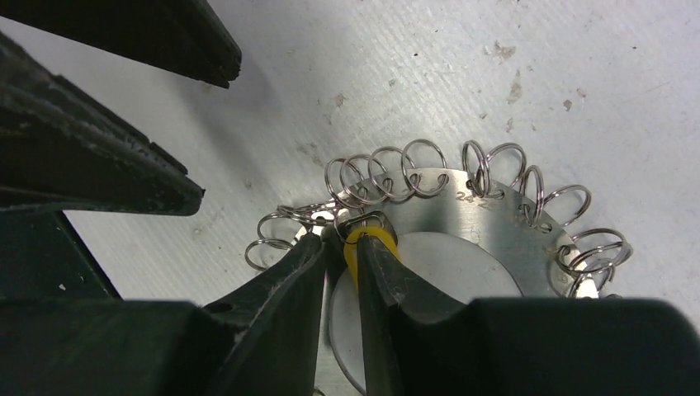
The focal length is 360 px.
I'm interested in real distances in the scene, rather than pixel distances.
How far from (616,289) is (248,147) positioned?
166 mm

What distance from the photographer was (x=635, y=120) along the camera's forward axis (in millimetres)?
135

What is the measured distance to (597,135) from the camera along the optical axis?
13.8 cm

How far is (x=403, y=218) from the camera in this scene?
0.508 feet

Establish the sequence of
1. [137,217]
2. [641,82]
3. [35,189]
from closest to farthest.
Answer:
[35,189]
[641,82]
[137,217]

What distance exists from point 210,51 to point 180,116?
0.073 meters

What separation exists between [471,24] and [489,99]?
31 millimetres

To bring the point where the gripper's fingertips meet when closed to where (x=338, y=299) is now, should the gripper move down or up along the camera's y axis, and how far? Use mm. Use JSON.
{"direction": "down", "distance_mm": 29}

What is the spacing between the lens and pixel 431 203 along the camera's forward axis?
15.2 centimetres

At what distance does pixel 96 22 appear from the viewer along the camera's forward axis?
0.101 m

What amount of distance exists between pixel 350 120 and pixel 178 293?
0.397ft

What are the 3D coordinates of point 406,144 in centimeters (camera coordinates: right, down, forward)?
(2.5, -2.2, 15.2)

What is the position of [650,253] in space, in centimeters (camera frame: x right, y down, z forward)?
(11.9, 2.2, 13.9)

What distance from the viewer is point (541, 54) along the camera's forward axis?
0.139 metres

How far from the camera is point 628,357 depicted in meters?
0.031

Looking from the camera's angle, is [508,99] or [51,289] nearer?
[508,99]

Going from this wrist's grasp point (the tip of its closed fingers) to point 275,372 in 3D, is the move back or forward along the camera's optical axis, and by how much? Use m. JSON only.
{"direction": "back", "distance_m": 0.091}

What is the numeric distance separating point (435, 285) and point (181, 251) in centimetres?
12.3

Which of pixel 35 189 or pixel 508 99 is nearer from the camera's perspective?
pixel 35 189

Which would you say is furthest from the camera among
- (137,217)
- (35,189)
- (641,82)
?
(137,217)

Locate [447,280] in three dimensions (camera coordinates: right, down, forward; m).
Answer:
(0.043, 0.036, 0.154)

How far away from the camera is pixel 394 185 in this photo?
154 mm

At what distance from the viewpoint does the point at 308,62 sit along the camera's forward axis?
0.156 m

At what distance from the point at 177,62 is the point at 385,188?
9.0cm

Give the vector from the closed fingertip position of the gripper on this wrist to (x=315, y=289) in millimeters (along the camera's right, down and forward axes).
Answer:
(-6, 7, -53)

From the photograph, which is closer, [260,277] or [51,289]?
[260,277]

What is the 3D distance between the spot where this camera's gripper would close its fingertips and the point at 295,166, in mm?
40
